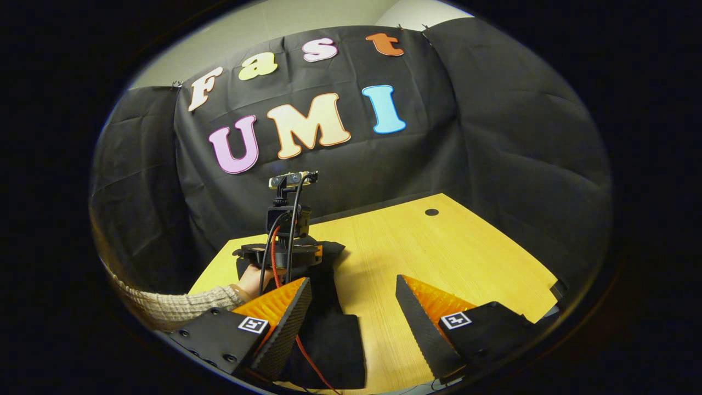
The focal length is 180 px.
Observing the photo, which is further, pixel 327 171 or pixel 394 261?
pixel 327 171

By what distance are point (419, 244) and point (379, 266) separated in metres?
0.138

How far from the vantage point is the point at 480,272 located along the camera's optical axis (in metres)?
0.314

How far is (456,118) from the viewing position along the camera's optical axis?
73.8 centimetres

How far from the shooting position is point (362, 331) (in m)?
0.276

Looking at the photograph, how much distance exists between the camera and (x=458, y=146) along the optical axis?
2.641 ft

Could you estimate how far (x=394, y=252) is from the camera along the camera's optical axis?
0.474 meters

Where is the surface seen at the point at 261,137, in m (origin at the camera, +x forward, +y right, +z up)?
(0.721, -0.408, 0.414)

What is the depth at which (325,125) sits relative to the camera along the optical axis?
0.726 metres

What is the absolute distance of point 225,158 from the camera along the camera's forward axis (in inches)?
28.97

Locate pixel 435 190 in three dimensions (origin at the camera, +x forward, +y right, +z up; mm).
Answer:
(893, 477, 152)

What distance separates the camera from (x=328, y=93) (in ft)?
2.195

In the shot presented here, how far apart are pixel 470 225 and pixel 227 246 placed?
0.986 meters

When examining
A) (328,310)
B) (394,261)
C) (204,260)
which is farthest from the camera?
(204,260)

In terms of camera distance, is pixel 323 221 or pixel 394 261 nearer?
pixel 394 261

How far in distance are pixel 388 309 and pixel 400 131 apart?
0.818m

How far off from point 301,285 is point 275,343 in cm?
7.0

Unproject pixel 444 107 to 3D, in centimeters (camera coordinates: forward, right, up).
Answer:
(70.9, 52.4, 65.2)

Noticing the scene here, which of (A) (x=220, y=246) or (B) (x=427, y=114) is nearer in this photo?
(B) (x=427, y=114)

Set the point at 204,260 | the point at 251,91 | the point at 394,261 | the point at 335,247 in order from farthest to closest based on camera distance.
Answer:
the point at 204,260 > the point at 251,91 > the point at 335,247 > the point at 394,261

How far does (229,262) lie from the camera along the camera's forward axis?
1.879 feet

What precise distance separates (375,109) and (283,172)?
0.549 m

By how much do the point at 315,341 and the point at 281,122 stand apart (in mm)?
917
